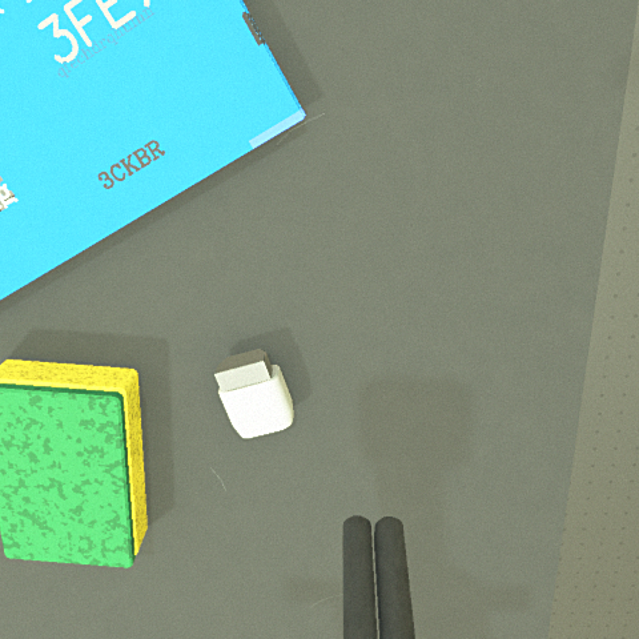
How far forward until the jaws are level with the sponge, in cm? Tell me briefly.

About 9.6 cm.

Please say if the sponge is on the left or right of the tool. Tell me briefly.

I'm going with left.

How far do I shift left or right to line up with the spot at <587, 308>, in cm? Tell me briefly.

Just about 9.3 cm right.

